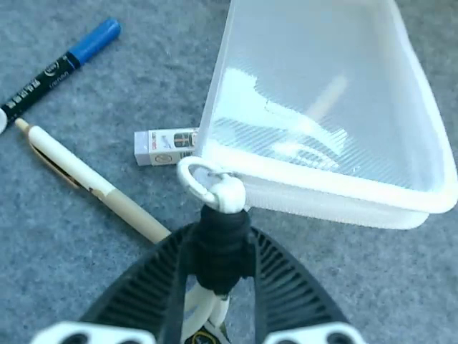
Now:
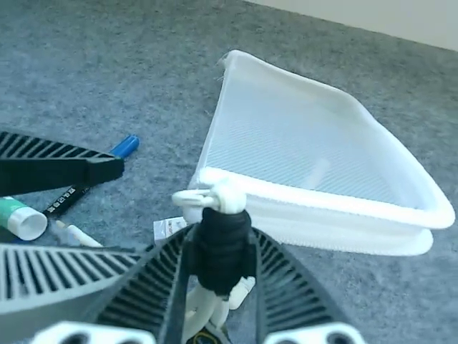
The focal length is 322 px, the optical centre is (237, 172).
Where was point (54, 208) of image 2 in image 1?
[14, 103]
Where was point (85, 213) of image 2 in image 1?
[53, 114]
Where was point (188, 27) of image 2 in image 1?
out of view
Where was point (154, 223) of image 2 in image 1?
[136, 133]
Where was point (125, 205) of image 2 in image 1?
[102, 108]
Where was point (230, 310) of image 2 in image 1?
hidden
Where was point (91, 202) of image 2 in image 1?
[61, 100]
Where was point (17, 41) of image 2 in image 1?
out of view
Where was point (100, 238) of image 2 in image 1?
[71, 144]
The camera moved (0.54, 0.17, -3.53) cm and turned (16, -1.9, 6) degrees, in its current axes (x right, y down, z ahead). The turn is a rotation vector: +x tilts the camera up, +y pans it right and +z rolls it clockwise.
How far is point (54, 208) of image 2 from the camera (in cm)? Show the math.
Same point in image 1: (14, 103)
Lens distortion: small
Corrected for the turn = (14, 103) rotated by (-16, 1.9, -6) degrees = (30, 217)
Disparity in x = 30 - 54 = -24 px
Pixels from centre = 30 - 237 = -207 px
Depth = (focal length * move right - pixels from centre * move ahead) / disparity = (322 * 0.54 - (-207) * (-3.53)) / (-24) = (173.88 - 730.71) / (-24) = -556.83 / (-24) = 23.2 cm
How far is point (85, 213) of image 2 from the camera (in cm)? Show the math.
Same point in image 1: (53, 114)
Lens distortion: small
Corrected for the turn = (53, 114) rotated by (-16, 1.9, -6) degrees = (67, 223)
Disparity in x = 67 - 85 = -18 px
Pixels from centre = 67 - 237 = -170 px
Depth = (focal length * move right - pixels from centre * move ahead) / disparity = (322 * 0.54 - (-170) * (-3.53)) / (-18) = (173.88 - 600.1) / (-18) = -426.22 / (-18) = 23.7 cm
